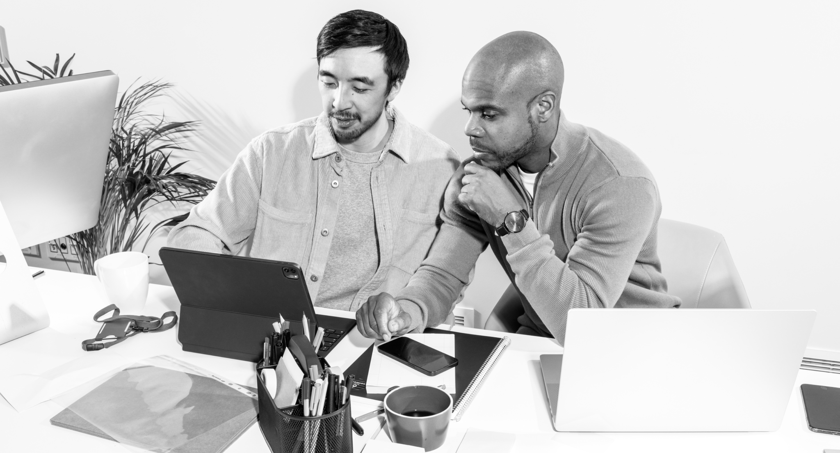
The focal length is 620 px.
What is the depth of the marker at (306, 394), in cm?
87.5
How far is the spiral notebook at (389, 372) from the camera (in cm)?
116.2
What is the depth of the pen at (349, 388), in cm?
88.9
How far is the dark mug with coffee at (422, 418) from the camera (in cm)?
93.9
